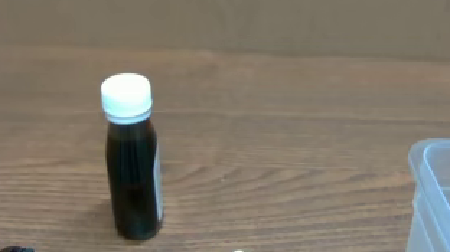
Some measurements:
**Question:** I need the width of the white cap near x=124, y=87.
**Answer:** approximately 28mm

**Question:** I need the width of the bottle near x=131, y=151.
**Answer:** approximately 31mm

